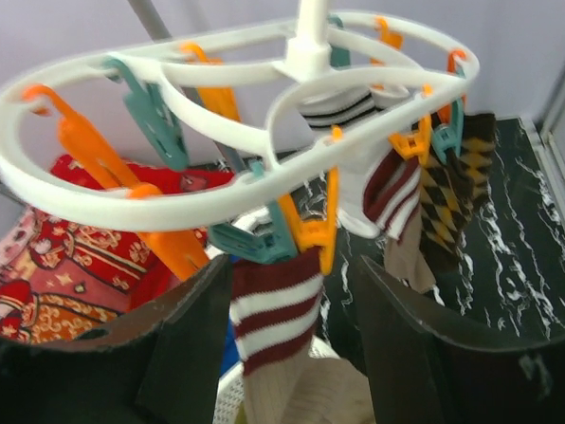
- Would you say pixel (340, 240) is behind pixel (113, 351), depth-wise, from the camera's view?
a) Yes b) No
- a
- I need to know: is pixel (470, 241) over 0.26 metres from the camera?
a) Yes b) No
- a
- Pixel (136, 155) closer than pixel (171, 340)?
a) No b) Yes
- a
